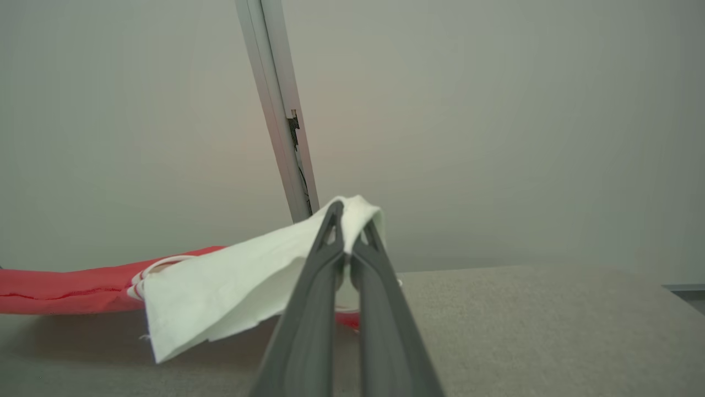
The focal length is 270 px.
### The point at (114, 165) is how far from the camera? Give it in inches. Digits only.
21.0

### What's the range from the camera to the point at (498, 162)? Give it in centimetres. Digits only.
48.3

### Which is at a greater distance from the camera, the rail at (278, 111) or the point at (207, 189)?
point at (207, 189)

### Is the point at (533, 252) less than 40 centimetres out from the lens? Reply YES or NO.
NO

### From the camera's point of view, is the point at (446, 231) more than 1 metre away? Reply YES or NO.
NO

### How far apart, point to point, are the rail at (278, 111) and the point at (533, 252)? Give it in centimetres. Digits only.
58.6

